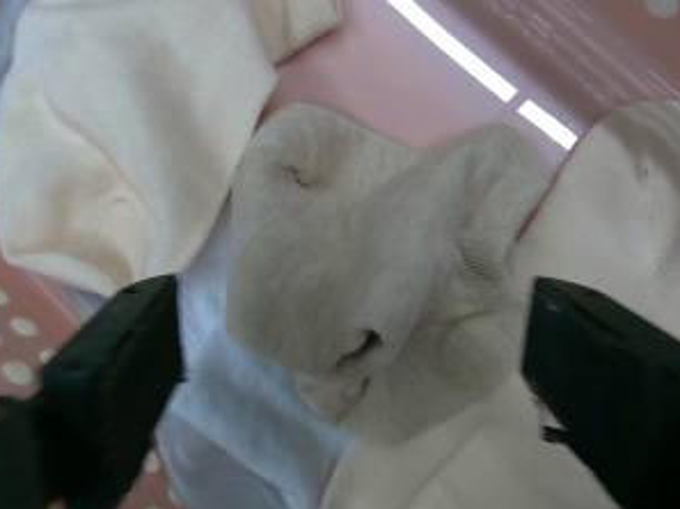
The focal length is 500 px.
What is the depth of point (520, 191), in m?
0.133
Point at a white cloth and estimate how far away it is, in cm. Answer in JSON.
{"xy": [374, 223], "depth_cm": 12.1}
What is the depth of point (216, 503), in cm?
16.0
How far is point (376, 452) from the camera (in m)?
0.156
